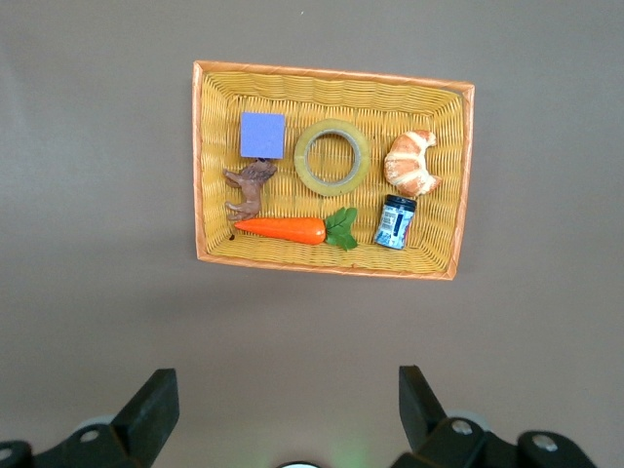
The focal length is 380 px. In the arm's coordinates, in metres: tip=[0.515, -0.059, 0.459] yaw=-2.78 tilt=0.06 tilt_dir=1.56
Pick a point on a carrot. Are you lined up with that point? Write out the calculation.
Carrot: pixel (310, 231)
Spot straight below the gripper: (310, 227)
Offset right in the image ~ 0.000 m
Offset up in the image ~ -0.005 m
Image right, in the arm's axes = (cos(yaw), sin(yaw)) = (cos(-2.78), sin(-2.78)) = (-0.935, -0.354)
Image up, in the arm's axes = (-sin(yaw), cos(yaw)) = (0.354, -0.935)
Move = offset right * image right + offset up * image up = 0.000 * (-0.935, -0.354) + (-0.005) * (0.354, -0.935) = (-0.002, 0.005) m
Target = tip + move = (0.515, -0.059) + (-0.002, 0.005) = (0.513, -0.054) m
Distance to move = sqrt((-0.002)**2 + 0.005**2) = 0.005 m
Lined up (within 0.02 m)? 0.005 < 0.02, so yes
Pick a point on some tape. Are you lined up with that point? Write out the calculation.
Tape: pixel (343, 129)
Spot straight below the gripper: (310, 227)
Offset right in the image ~ 0.051 m
Offset up in the image ~ 0.146 m
Image right, in the arm's axes = (cos(yaw), sin(yaw)) = (cos(-2.78), sin(-2.78)) = (-0.935, -0.354)
Image up, in the arm's axes = (-sin(yaw), cos(yaw)) = (0.354, -0.935)
Move = offset right * image right + offset up * image up = 0.051 * (-0.935, -0.354) + 0.146 * (0.354, -0.935) = (0.004, -0.155) m
Target = tip + move = (0.515, -0.059) + (0.004, -0.155) = (0.519, -0.214) m
Distance to move = sqrt(0.004**2 + (-0.155)**2) = 0.155 m
Lined up (within 0.02 m)? 0.155 >= 0.02, so no
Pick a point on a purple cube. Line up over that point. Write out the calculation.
Purple cube: pixel (260, 129)
Spot straight below the gripper: (310, 227)
Offset right in the image ~ -0.066 m
Offset up in the image ~ 0.145 m
Image right, in the arm's axes = (cos(yaw), sin(yaw)) = (cos(-2.78), sin(-2.78)) = (-0.935, -0.354)
Image up, in the arm's axes = (-sin(yaw), cos(yaw)) = (0.354, -0.935)
Move = offset right * image right + offset up * image up = -0.066 * (-0.935, -0.354) + 0.145 * (0.354, -0.935) = (0.113, -0.112) m
Target = tip + move = (0.515, -0.059) + (0.113, -0.112) = (0.628, -0.171) m
Distance to move = sqrt(0.113**2 + (-0.112)**2) = 0.159 m
Lined up before moving (within 0.02 m)? 0.159 >= 0.02, so no
